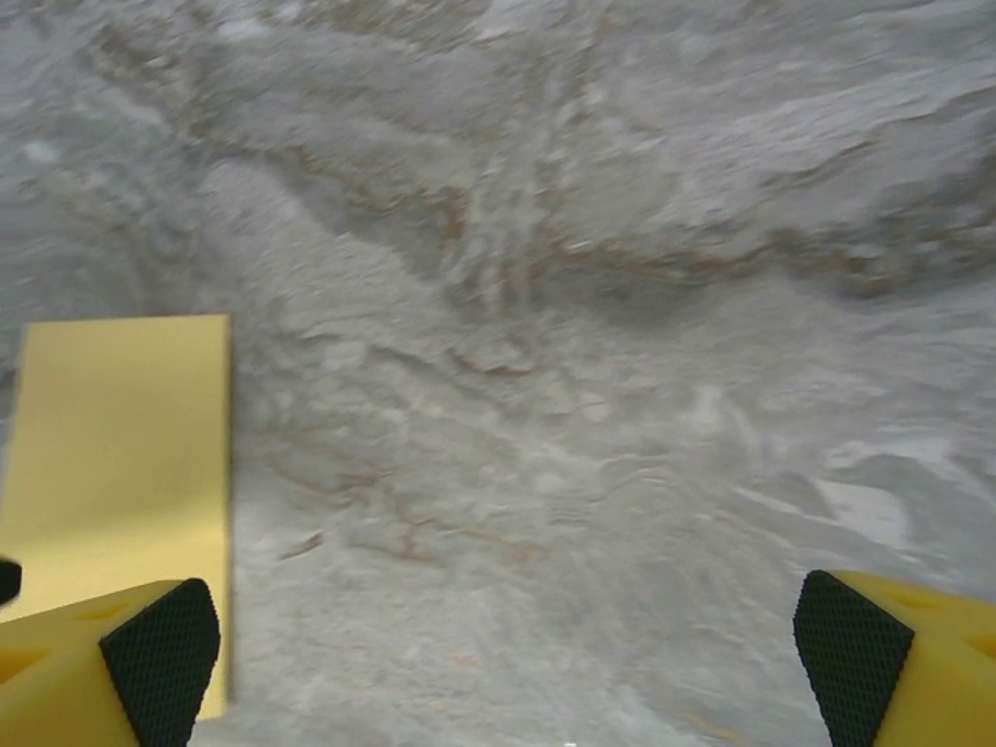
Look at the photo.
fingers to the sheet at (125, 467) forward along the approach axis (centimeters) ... 18
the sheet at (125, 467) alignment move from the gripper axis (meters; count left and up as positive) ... 0.19, -0.10
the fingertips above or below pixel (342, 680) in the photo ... above
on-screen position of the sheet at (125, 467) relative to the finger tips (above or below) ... above
